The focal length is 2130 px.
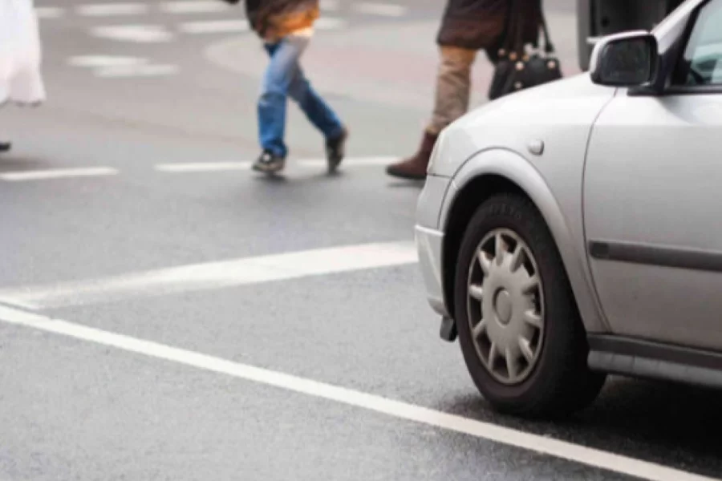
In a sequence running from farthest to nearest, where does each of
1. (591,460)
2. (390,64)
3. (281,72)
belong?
(390,64) > (281,72) > (591,460)

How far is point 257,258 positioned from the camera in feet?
33.2

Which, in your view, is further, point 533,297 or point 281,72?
point 281,72

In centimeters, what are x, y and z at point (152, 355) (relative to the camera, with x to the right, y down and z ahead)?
(-76, 42, 777)

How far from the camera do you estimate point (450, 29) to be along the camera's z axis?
512 inches

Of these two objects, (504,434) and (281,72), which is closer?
(504,434)

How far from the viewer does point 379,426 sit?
666cm

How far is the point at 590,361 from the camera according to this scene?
6395 mm

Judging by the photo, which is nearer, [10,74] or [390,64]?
[10,74]

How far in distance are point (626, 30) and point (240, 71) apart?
7.69m

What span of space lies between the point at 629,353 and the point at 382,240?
451 centimetres

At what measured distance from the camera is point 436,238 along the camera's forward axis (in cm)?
709

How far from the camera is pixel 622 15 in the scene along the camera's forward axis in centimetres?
1357

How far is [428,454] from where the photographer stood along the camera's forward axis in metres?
6.29

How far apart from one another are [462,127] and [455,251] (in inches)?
16.3

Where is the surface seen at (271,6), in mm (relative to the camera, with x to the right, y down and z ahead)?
(-565, -1483, 13469)

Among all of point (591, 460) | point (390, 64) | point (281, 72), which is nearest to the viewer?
point (591, 460)

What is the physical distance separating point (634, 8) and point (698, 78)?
7.42m

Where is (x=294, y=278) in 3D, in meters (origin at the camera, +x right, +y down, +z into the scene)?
(-0.30, 0.17, 9.54)

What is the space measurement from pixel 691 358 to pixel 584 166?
2.23ft

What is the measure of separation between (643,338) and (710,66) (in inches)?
32.4

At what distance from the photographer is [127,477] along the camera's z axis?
601 cm

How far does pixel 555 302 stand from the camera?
6.48 m
